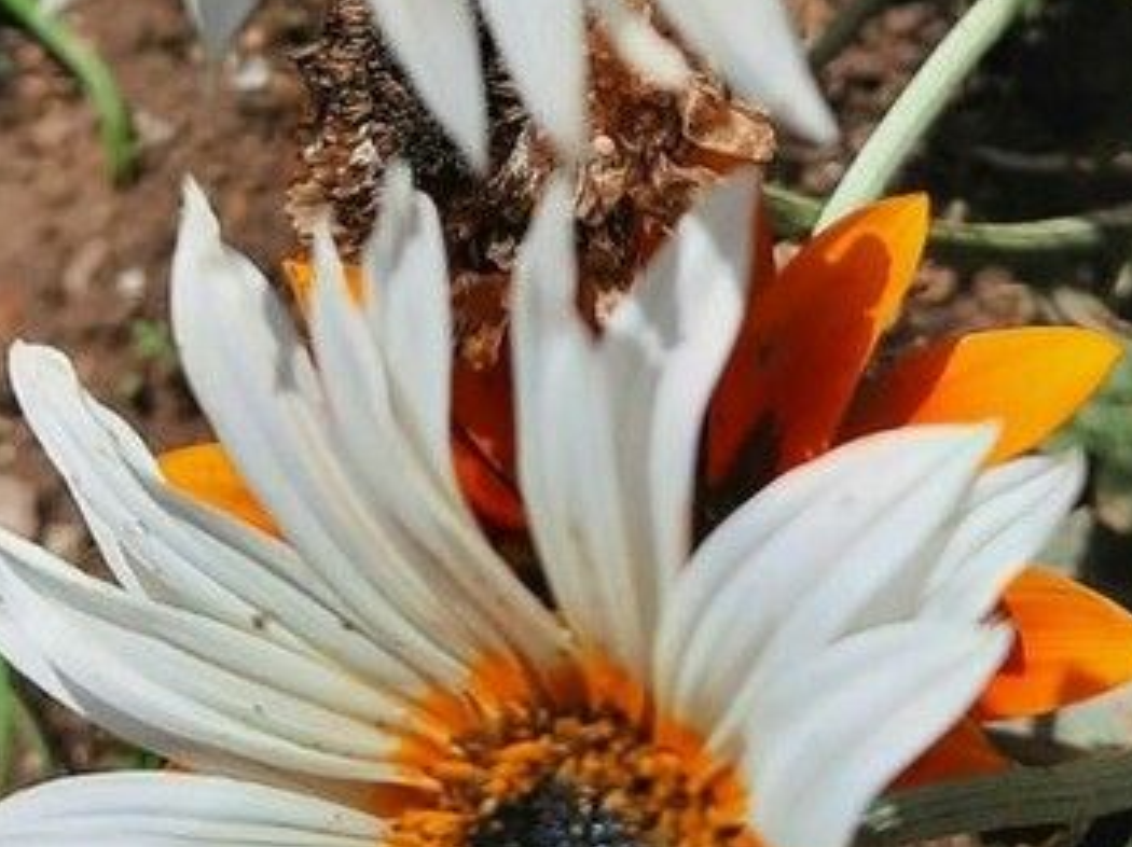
Query: If you measured straight from the arctotis flower @ (858, 402) to point (257, 383) with a ruler, what would you get? I need it in inches. Digits only.
Result: 1.4
Query: Depth to the arctotis flower @ (858, 402), please. I need it in inches. Digits only.
Result: 10.0
Query: What's the depth of point (865, 589) in this frame? I need it in inches. Digits only.
Result: 8.9
Query: The orange petal @ (813, 337) is how far from point (334, 560)? I need it in inches. Digits only.
Result: 1.2
Query: How far from the camera would you say the orange petal @ (813, 337) is? I need it in inches. Digits only.
Result: 9.9
Query: Give me the depth of point (305, 421). I need it in inches. Digits only.
Result: 9.7
Query: Camera-to-point (257, 383) range? I need it in inches. Digits only.
Result: 9.7
